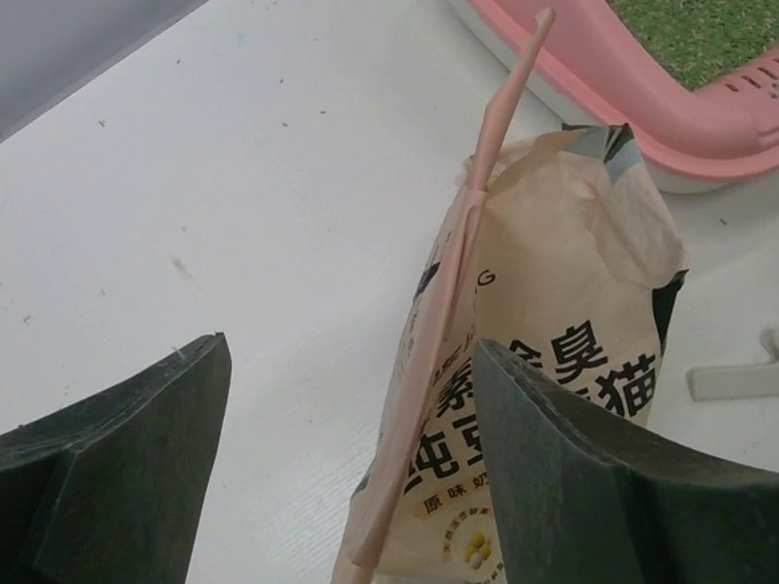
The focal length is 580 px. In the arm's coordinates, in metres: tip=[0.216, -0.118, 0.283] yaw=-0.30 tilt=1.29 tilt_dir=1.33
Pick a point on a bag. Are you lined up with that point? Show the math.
Bag: at (551, 278)
Spot straight below the gripper: (391, 393)
Error right in the picture ≈ 0.059 m
Error up in the picture ≈ 0.043 m
Picture right, in the arm's axes = (cos(yaw), sin(yaw)) = (cos(-0.30), sin(-0.30)) = (0.955, -0.296)
Picture up, in the arm's axes = (-sin(yaw), cos(yaw)) = (0.296, 0.955)
Move = error right × picture right + error up × picture up = 0.059 × (0.955, -0.296) + 0.043 × (0.296, 0.955) = (0.069, 0.024) m
New position = tip + move = (0.216, -0.118) + (0.069, 0.024) = (0.285, -0.094) m
Length of the move = √(0.069² + 0.024²) = 0.073 m
Lined up (within 0.02 m)? 0.073 ≥ 0.02, so no
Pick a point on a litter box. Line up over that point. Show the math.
Litter box: at (725, 132)
Spot straight below the gripper: (391, 393)
Error right in the picture ≈ 0.184 m
Error up in the picture ≈ 0.179 m
Picture right, in the arm's axes = (cos(yaw), sin(yaw)) = (cos(-0.30), sin(-0.30)) = (0.955, -0.296)
Picture up, in the arm's axes = (-sin(yaw), cos(yaw)) = (0.296, 0.955)
Move = error right × picture right + error up × picture up = 0.184 × (0.955, -0.296) + 0.179 × (0.296, 0.955) = (0.229, 0.116) m
New position = tip + move = (0.216, -0.118) + (0.229, 0.116) = (0.445, -0.002) m
Length of the move = √(0.229² + 0.116²) = 0.257 m
Already lined up (within 0.02 m)? 0.257 ≥ 0.02, so no
